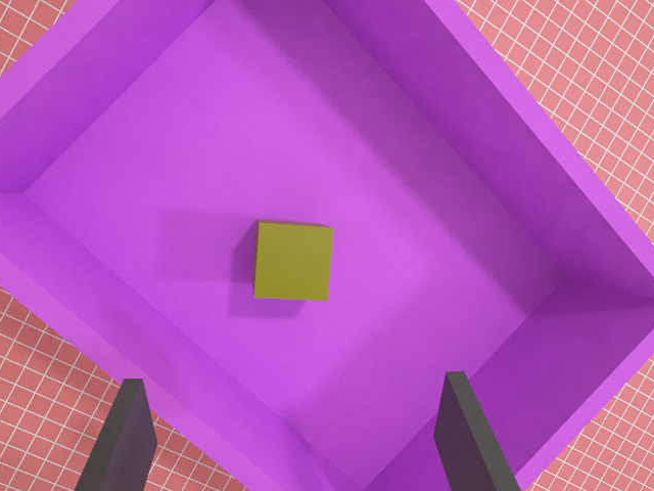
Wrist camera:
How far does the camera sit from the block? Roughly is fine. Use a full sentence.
Measured from the camera, the block is 17 cm away.
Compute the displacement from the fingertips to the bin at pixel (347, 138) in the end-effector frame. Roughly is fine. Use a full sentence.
In the tool frame, the bin is offset from the fingertips by 2 cm to the right, 4 cm up and 11 cm forward.
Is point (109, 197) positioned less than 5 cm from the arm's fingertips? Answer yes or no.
No
